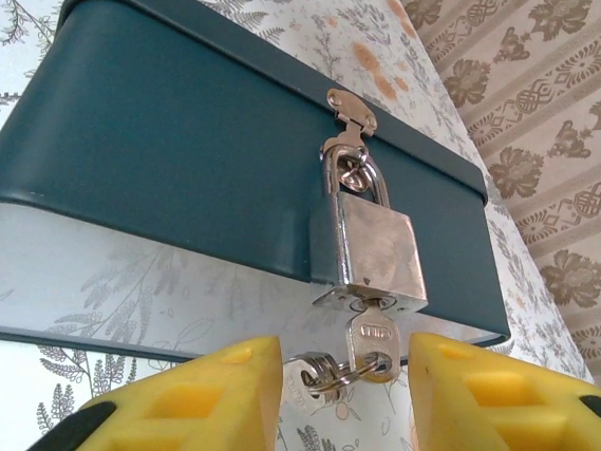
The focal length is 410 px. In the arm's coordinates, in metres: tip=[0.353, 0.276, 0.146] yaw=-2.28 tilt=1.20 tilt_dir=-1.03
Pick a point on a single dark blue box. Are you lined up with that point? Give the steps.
Single dark blue box: pixel (180, 124)
Spot straight below the gripper: (318, 364)
Error right in the image ≈ -0.048 m
Error up in the image ≈ 0.048 m
Image right, in the arm's axes = (cos(yaw), sin(yaw)) = (cos(-2.28), sin(-2.28)) = (-0.651, -0.759)
Image up, in the arm's axes = (-sin(yaw), cos(yaw)) = (0.759, -0.651)
Move = error right · image right + error up · image up = -0.048 · (-0.651, -0.759) + 0.048 · (0.759, -0.651) = (0.068, 0.005) m
Target = tip + move = (0.353, 0.276) + (0.068, 0.005) = (0.421, 0.281) m
Length of the move = √(0.068² + 0.005²) = 0.068 m
Lined up (within 0.02 m)? 0.068 ≥ 0.02, so no
